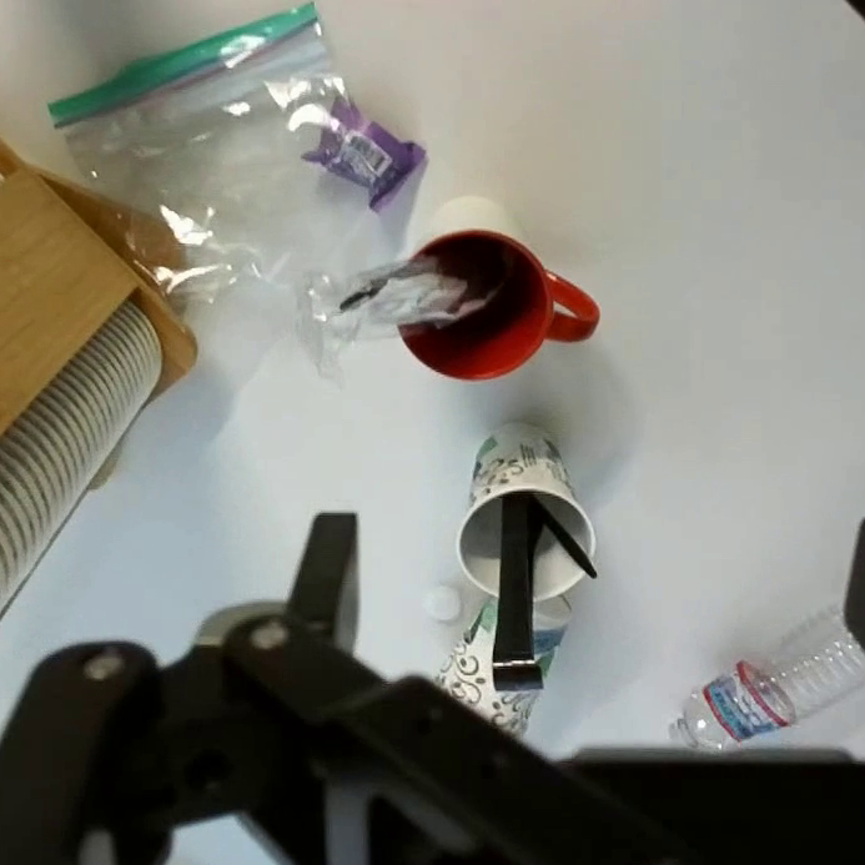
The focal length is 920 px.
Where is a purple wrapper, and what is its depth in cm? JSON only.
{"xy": [363, 154], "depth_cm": 55.5}
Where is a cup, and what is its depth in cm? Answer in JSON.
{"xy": [474, 351], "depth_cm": 53.8}
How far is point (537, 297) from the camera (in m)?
0.519
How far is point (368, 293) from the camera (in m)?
0.435
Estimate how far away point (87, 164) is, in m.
0.573
